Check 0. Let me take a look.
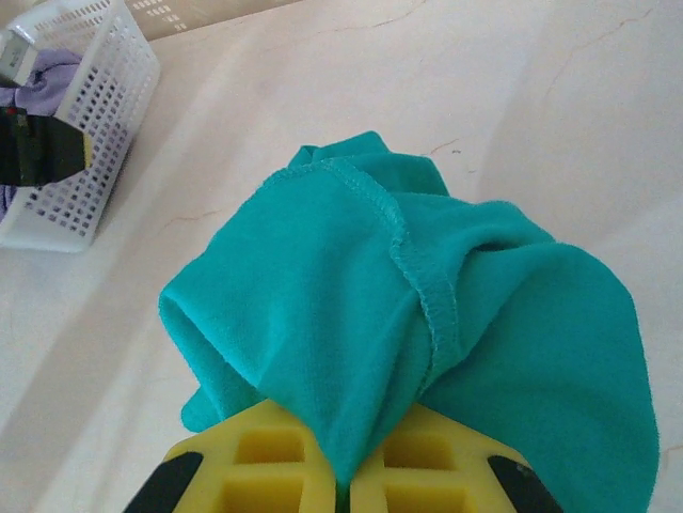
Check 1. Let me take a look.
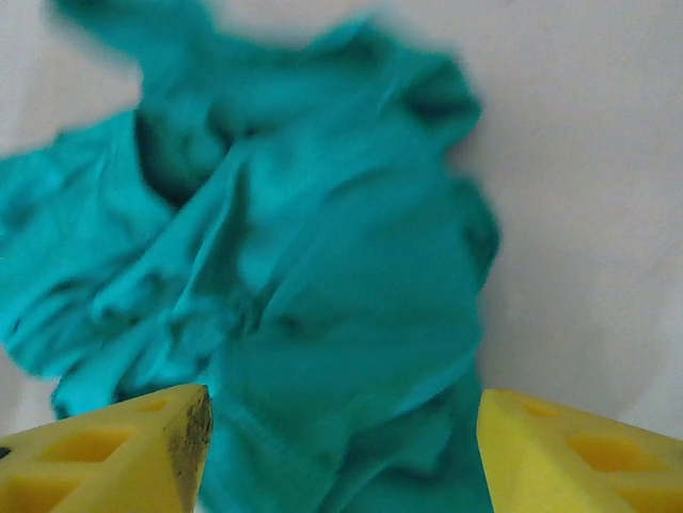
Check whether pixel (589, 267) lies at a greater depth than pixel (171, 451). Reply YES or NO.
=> YES
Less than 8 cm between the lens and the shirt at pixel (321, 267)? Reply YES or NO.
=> NO
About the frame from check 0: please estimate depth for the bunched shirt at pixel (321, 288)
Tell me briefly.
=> I'd estimate 7.9 cm.
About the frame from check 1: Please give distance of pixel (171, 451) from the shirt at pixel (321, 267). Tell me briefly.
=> They're about 8.9 cm apart.
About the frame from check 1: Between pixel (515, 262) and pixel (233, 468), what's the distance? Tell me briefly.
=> About 12.9 cm apart.
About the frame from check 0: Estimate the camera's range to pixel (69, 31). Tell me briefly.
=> Around 55.9 cm.
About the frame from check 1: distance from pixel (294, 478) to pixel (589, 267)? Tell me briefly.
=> I get 13.0 cm.
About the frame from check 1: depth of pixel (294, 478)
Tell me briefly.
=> Close to 14.2 cm.
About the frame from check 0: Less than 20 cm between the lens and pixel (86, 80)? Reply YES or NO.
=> NO
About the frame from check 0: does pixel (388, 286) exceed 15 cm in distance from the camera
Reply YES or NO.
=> NO
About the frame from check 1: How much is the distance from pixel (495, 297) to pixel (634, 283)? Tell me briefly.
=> Close to 4.7 cm.
